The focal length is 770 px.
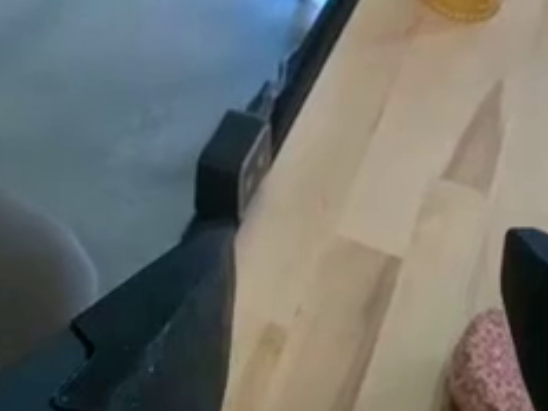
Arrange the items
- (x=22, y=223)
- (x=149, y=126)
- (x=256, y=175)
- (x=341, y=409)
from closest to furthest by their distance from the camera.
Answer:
(x=341, y=409), (x=256, y=175), (x=22, y=223), (x=149, y=126)

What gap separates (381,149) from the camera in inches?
19.48

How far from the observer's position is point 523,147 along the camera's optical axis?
510 millimetres

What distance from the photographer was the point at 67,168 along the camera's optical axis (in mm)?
1583

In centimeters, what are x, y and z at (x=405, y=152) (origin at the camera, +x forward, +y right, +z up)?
(49.7, 8.6, 3.5)

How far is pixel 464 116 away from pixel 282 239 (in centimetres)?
16.8

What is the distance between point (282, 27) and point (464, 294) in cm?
156.9

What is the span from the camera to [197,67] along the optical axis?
180.5 centimetres

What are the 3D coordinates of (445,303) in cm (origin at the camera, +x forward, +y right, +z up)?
(43.0, 9.6, -5.4)

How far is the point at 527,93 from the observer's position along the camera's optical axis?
1.785 feet

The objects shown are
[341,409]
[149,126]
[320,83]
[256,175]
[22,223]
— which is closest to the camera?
[341,409]

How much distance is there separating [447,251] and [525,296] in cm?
36.1

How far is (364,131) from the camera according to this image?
0.504 meters

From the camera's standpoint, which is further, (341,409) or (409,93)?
(409,93)

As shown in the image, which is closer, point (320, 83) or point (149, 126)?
point (320, 83)

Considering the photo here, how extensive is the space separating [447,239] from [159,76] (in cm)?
140.0

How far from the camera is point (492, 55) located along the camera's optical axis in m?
0.567

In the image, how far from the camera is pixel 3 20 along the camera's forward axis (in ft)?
6.030

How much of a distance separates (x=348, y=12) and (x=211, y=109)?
1162 mm

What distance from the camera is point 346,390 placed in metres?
0.393

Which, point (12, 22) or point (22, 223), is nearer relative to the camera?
point (22, 223)

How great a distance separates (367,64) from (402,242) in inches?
6.03

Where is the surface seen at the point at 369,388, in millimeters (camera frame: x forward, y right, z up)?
(396, 49, -91)
